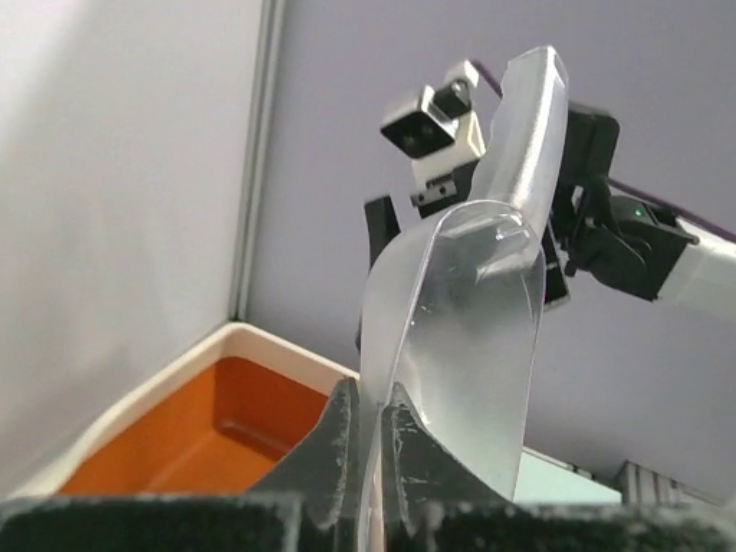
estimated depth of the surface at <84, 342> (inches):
28
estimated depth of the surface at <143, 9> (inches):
24
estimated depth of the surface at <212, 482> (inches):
27
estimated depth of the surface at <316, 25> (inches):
33
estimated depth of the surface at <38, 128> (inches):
21
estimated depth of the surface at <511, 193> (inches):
7
